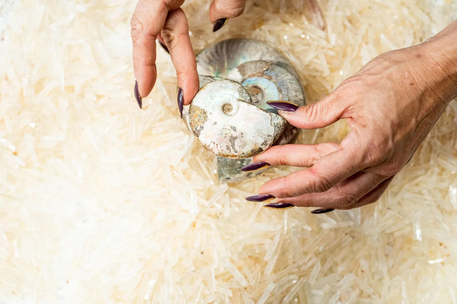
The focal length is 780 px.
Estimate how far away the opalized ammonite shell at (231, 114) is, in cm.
55.1
